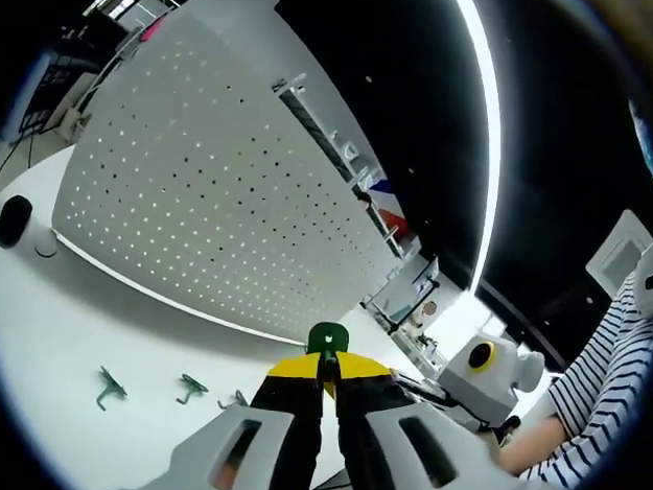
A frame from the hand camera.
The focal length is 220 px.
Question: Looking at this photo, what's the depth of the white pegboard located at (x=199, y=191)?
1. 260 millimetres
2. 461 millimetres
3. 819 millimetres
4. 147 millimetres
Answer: 1

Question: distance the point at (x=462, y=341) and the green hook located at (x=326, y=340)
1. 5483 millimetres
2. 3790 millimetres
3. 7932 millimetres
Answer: 1

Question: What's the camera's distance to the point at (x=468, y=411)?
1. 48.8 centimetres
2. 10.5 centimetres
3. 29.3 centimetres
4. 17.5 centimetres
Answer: 2

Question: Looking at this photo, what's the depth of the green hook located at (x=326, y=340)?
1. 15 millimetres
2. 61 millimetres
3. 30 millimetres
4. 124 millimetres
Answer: 4

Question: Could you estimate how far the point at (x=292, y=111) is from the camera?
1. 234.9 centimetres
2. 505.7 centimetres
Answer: 1

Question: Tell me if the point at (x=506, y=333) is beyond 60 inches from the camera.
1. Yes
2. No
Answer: 1

